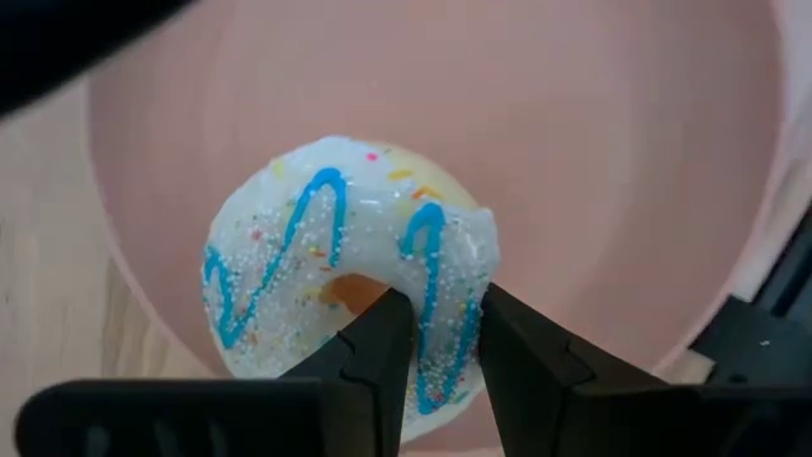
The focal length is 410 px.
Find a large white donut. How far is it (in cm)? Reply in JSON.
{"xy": [343, 267], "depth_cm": 9.8}
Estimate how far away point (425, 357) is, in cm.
9.9
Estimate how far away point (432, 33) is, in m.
0.127
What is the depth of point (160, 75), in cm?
13.2
